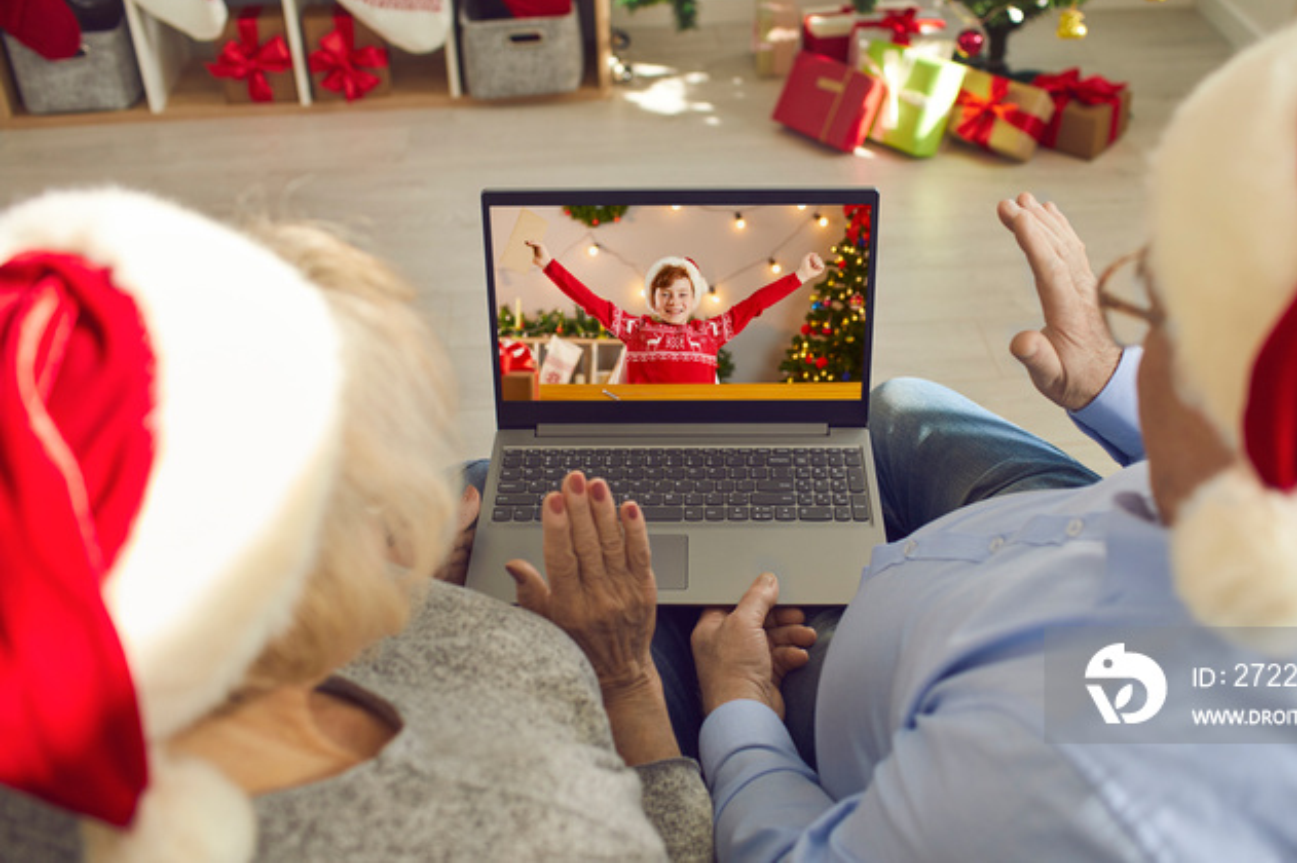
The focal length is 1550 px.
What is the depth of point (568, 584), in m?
1.560
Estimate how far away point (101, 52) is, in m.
3.184
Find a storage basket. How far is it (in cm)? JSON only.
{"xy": [519, 52], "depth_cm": 325.4}
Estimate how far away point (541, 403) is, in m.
1.790
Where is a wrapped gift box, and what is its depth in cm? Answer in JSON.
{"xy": [911, 97], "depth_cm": 304.4}
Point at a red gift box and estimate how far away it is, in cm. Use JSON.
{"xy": [829, 101], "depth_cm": 310.4}
